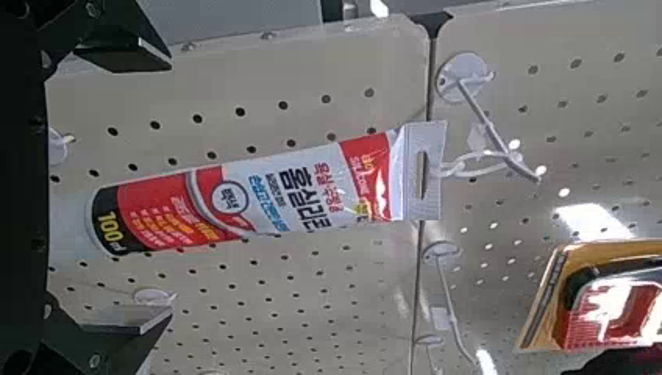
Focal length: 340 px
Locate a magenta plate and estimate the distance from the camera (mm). no magenta plate in view
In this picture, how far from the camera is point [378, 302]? 372 mm
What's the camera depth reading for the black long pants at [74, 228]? no black long pants visible
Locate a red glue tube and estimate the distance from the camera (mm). [249, 196], 142 mm
